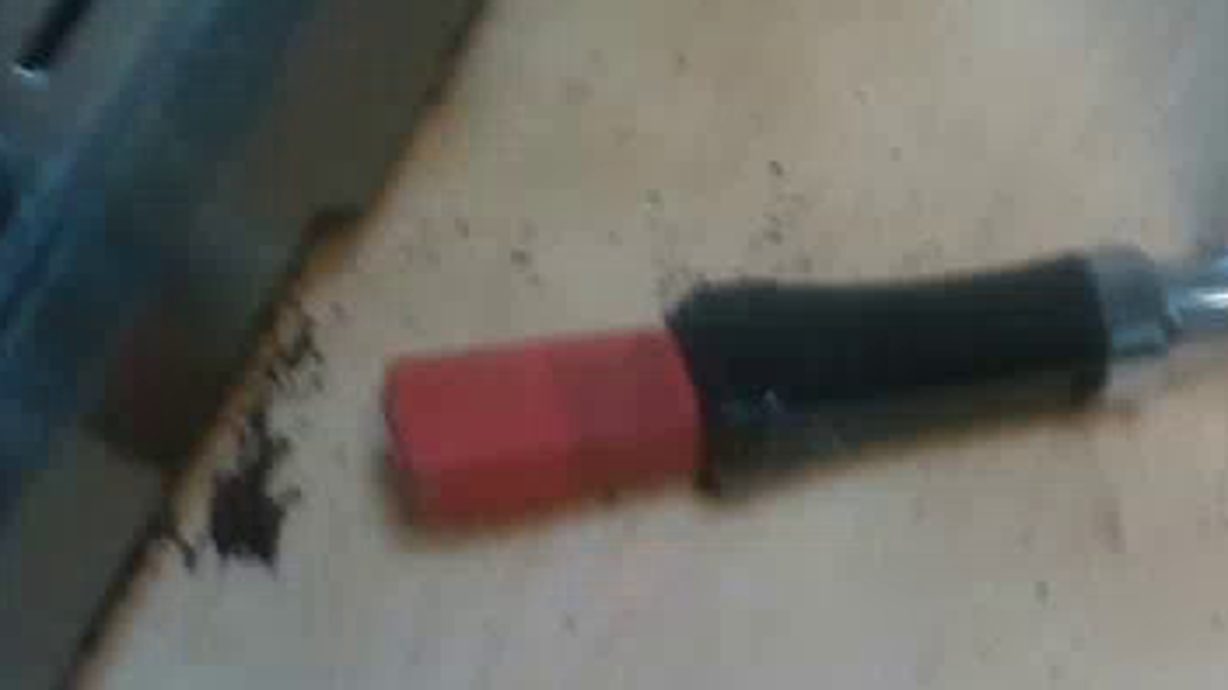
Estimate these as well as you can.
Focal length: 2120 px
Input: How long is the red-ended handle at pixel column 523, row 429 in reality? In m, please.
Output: 0.047 m.
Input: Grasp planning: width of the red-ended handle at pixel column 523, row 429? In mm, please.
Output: 27 mm.
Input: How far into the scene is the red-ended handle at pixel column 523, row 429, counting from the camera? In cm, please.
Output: 33.0 cm.
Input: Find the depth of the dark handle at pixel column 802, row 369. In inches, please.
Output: 13.4 in.
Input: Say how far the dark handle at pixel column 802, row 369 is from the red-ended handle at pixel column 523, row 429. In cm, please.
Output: 4.5 cm.
